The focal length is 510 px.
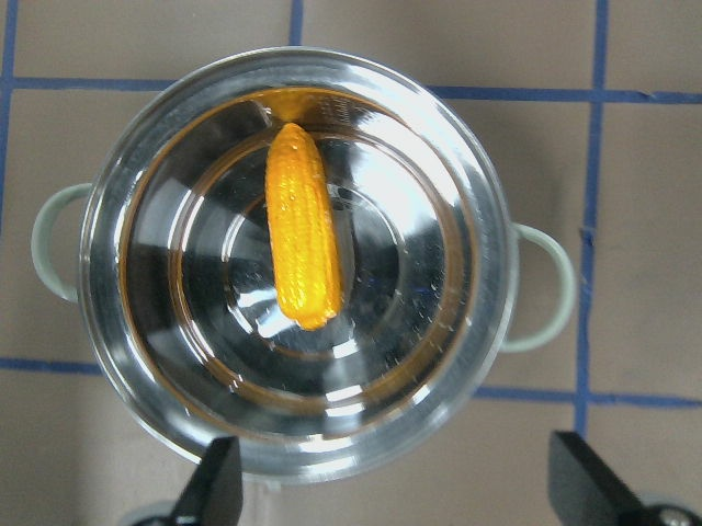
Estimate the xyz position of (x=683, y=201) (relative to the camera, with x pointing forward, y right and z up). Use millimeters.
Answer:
(389, 251, 45)

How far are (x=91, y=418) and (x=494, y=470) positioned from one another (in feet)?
1.077

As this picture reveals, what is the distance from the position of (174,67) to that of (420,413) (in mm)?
338

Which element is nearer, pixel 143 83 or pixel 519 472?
pixel 519 472

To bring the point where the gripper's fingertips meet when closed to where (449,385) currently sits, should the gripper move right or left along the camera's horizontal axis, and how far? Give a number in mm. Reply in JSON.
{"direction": "right", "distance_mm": 38}

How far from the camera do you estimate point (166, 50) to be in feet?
1.377

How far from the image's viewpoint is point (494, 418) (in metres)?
0.395

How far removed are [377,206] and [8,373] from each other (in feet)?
1.117

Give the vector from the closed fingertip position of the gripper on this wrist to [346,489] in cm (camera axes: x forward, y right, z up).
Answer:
(24.2, -2.0, -12.2)

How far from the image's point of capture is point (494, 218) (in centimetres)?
26.8

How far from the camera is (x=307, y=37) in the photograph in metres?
0.411

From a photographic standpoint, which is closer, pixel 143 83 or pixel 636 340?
pixel 636 340

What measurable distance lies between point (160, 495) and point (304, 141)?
30.9 cm

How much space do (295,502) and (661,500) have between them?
28.4 cm

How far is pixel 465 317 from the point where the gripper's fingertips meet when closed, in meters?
0.130

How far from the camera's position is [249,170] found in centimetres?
35.1

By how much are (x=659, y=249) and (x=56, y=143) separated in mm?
496

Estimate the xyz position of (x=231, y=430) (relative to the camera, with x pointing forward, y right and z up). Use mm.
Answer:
(290, -72, -98)

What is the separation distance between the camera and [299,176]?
0.317 meters

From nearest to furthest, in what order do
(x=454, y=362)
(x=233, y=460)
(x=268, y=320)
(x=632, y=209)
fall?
1. (x=233, y=460)
2. (x=454, y=362)
3. (x=268, y=320)
4. (x=632, y=209)

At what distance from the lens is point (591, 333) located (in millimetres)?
392

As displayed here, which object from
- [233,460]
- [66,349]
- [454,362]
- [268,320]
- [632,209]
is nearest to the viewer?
[233,460]

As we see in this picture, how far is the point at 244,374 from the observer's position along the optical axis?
13.76 inches

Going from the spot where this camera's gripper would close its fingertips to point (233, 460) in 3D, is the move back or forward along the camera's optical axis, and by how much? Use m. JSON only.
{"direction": "back", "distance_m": 0.023}

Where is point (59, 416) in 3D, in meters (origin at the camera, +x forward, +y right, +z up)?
(0.419, -0.247, -0.131)

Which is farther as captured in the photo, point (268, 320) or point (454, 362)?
point (268, 320)

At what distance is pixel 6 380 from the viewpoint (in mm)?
423
